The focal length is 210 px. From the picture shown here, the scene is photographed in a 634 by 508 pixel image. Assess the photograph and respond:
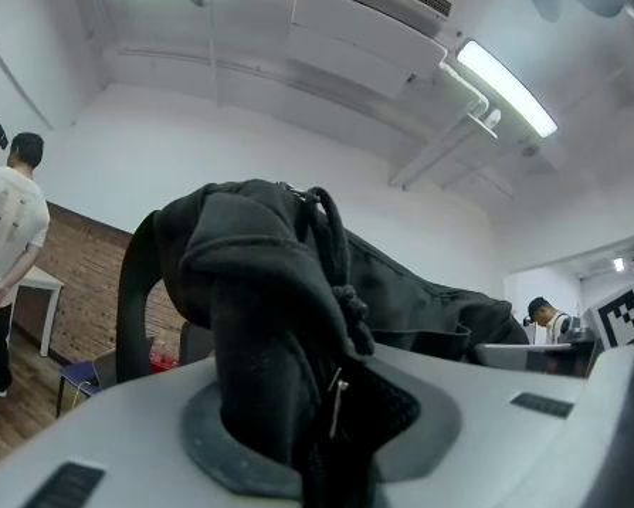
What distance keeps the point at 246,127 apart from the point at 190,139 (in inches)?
21.95

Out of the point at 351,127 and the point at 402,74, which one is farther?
the point at 351,127

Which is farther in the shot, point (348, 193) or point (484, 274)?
point (484, 274)

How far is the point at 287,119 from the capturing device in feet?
6.44

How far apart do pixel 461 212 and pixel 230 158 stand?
9.209 ft

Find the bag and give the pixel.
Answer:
(273, 331)

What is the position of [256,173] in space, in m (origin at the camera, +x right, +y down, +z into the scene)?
(-0.551, -0.723, 1.803)

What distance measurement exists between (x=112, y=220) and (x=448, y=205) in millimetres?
3569

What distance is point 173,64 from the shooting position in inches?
54.21

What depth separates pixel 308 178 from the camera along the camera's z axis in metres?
1.94

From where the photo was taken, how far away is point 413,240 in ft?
7.07

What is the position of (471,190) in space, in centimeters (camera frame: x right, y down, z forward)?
(203.5, -79.4, 239.7)

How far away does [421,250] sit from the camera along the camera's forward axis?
2164mm

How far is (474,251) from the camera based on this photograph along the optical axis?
2.42 meters

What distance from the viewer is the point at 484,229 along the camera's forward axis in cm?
257.6

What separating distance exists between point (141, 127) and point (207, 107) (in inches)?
28.43

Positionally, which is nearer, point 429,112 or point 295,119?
point 429,112

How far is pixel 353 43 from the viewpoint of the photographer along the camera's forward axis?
0.94m
